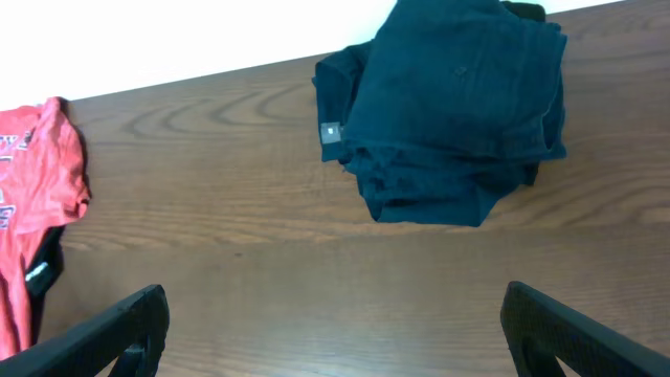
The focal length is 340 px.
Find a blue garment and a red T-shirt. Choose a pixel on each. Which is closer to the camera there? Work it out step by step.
Blue garment: at (441, 94), depth ≈ 43.4 cm
Red T-shirt: at (43, 186), depth ≈ 64.6 cm
Comparison: 43.4 < 64.6
Closer to the camera: blue garment
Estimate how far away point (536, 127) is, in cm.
38.0
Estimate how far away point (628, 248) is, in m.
0.40
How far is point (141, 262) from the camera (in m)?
0.56
